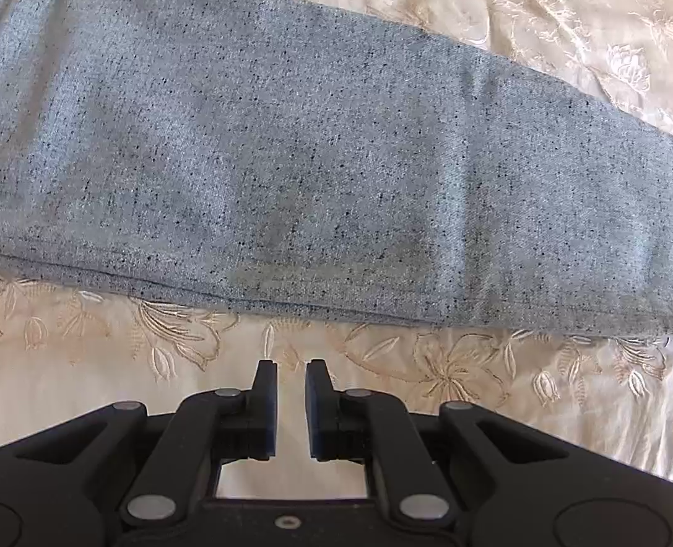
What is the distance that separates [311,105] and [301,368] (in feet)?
0.46

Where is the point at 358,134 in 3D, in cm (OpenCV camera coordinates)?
(1.3, -7.5, 24.5)

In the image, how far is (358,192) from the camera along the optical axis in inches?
9.31

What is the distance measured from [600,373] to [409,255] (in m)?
0.14

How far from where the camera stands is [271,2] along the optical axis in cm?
25.0

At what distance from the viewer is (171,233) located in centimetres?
22.9

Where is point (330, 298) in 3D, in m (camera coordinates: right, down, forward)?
(-0.003, 0.012, 0.224)

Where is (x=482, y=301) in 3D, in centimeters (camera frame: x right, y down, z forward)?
(7.6, 1.4, 23.3)

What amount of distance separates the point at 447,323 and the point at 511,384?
0.05 meters

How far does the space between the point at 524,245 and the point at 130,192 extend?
8.44 inches

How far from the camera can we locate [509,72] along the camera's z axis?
26.3cm

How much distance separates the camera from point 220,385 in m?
0.21

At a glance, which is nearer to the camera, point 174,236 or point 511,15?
point 174,236

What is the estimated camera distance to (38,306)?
0.21m

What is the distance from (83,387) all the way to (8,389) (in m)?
0.05

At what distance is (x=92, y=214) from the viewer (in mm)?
225

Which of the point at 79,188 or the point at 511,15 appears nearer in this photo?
the point at 79,188

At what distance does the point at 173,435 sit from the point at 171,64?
9.44 inches

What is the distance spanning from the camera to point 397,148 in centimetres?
24.5

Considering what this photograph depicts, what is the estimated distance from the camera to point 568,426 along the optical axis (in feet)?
0.74
